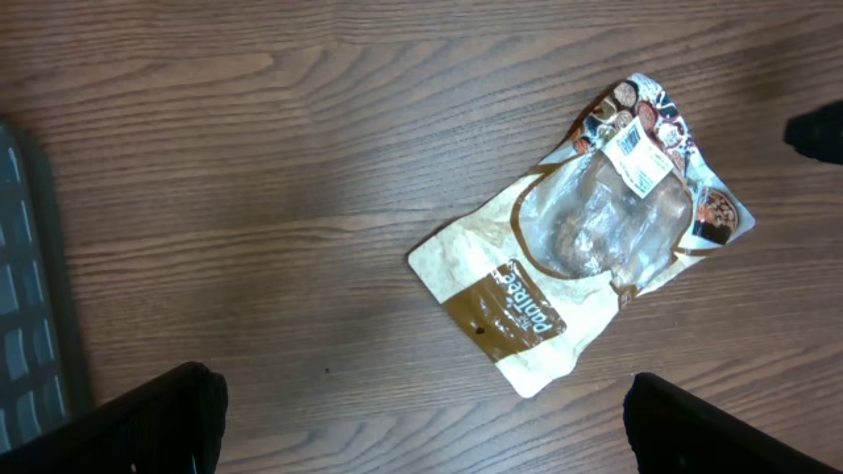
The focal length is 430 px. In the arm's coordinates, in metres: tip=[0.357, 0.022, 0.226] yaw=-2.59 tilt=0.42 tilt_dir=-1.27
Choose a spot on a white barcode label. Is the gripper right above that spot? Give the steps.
White barcode label: pixel (639, 159)
Spot straight below the gripper: (387, 266)
Offset right in the image ≈ 0.187 m
Offset up in the image ≈ 0.083 m
Image right, in the arm's axes = (cos(yaw), sin(yaw)) = (cos(-2.59), sin(-2.59)) = (-0.852, -0.524)
Image up, in the arm's axes = (-sin(yaw), cos(yaw)) = (0.524, -0.852)
Move = offset right × image right + offset up × image up = 0.187 × (-0.852, -0.524) + 0.083 × (0.524, -0.852) = (-0.116, -0.169) m
New position = tip + move = (0.357, 0.022) + (-0.116, -0.169) = (0.241, -0.147) m
Length of the move = √((-0.116)² + (-0.169)²) = 0.205 m
Lined up (within 0.02 m)? 0.205 ≥ 0.02, so no
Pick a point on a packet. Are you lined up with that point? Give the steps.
Packet: pixel (619, 212)
Spot straight below the gripper: (387, 266)
Offset right in the image ≈ 0.172 m
Offset up in the image ≈ 0.043 m
Image right, in the arm's axes = (cos(yaw), sin(yaw)) = (cos(-2.59), sin(-2.59)) = (-0.852, -0.524)
Image up, in the arm's axes = (-sin(yaw), cos(yaw)) = (0.524, -0.852)
Move = offset right × image right + offset up × image up = 0.172 × (-0.852, -0.524) + 0.043 × (0.524, -0.852) = (-0.124, -0.127) m
New position = tip + move = (0.357, 0.022) + (-0.124, -0.127) = (0.233, -0.105) m
Length of the move = √((-0.124)² + (-0.127)²) = 0.177 m
Lined up (within 0.02 m)? 0.177 ≥ 0.02, so no
